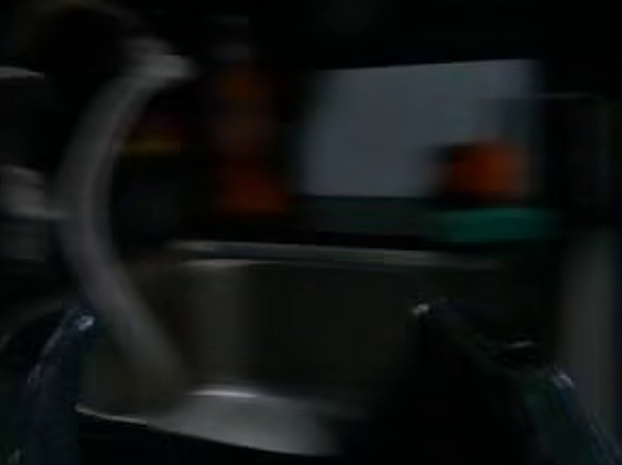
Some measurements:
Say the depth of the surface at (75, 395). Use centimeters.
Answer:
Roughly 9.4 cm from the viewpoint.
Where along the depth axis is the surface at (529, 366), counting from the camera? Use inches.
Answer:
3.8 in from the camera.
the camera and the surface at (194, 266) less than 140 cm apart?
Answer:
yes
